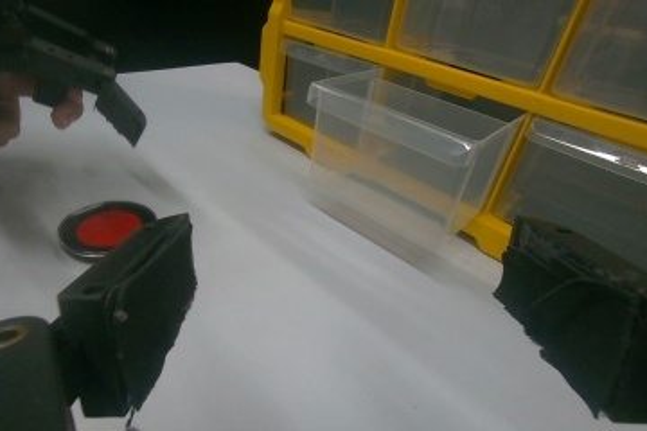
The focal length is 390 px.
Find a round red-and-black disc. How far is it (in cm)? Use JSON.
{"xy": [97, 225], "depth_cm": 26.2}
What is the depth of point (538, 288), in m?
0.082
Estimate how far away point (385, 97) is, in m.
0.311
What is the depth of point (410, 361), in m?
0.211
